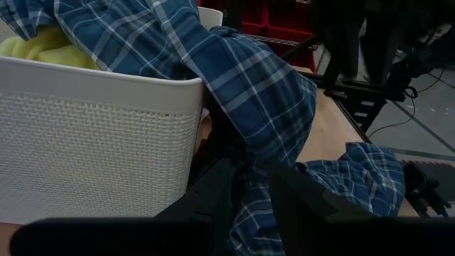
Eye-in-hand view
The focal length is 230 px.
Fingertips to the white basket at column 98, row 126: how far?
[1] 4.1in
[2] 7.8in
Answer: 1
